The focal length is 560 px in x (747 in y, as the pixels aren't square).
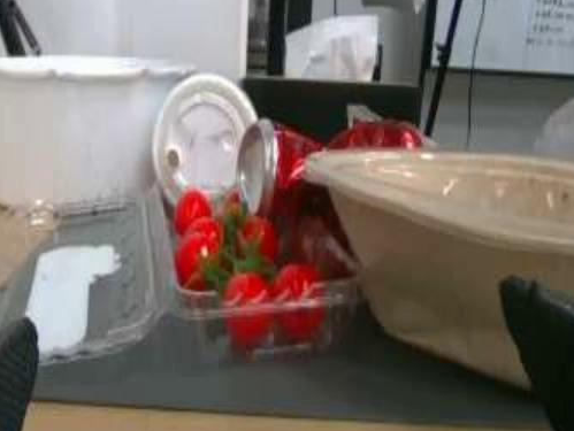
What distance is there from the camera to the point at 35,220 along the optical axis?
1.342 ft

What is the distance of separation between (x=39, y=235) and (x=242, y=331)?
0.649 feet

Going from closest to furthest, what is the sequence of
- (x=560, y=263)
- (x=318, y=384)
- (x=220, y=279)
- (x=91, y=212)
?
(x=560, y=263)
(x=318, y=384)
(x=220, y=279)
(x=91, y=212)

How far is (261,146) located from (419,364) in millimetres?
150

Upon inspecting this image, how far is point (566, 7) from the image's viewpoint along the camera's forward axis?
2455mm

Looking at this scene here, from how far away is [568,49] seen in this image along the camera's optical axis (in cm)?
248.7

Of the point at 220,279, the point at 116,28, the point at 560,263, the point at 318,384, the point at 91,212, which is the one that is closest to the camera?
the point at 560,263

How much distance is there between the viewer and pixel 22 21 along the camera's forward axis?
66.5cm

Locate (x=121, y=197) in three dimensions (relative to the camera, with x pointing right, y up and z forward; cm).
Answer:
(-13.8, 1.1, 45.9)

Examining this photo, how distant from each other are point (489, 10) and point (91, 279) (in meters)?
2.382

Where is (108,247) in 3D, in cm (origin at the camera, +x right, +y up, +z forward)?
(-11.9, -1.6, 36.6)

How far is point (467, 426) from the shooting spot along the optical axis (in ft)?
0.791

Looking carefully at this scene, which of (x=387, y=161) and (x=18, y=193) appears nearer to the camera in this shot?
(x=387, y=161)

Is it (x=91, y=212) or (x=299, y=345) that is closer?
(x=299, y=345)

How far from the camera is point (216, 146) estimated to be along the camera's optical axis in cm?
45.0

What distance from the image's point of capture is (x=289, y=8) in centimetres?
80.3

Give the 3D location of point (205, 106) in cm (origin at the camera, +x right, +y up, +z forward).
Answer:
(-6.5, 6.4, 44.4)

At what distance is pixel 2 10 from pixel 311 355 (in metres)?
0.574

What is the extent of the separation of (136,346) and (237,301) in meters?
0.053

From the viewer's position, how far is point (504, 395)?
0.263m

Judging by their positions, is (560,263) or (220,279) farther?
(220,279)

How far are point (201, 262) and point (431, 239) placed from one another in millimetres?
128

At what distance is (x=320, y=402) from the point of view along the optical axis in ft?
0.798
